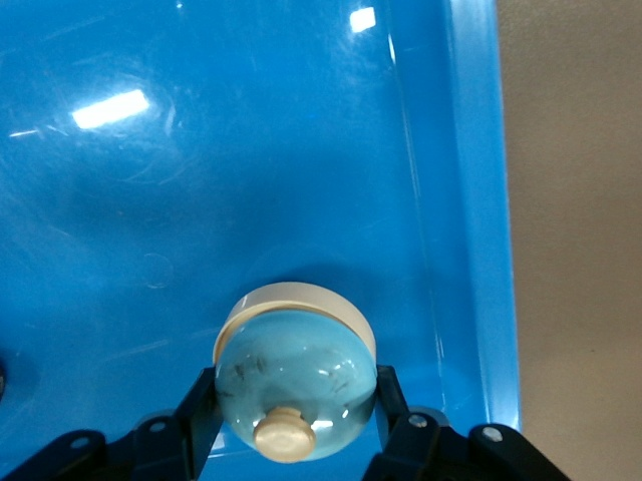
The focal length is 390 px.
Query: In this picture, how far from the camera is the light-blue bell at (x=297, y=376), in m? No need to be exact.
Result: approximately 0.12 m
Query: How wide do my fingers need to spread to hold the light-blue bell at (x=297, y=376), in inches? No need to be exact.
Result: approximately 2 in
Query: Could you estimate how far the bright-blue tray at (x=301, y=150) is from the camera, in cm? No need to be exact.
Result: approximately 15 cm
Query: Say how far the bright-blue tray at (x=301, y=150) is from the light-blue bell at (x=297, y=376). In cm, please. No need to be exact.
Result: approximately 8 cm
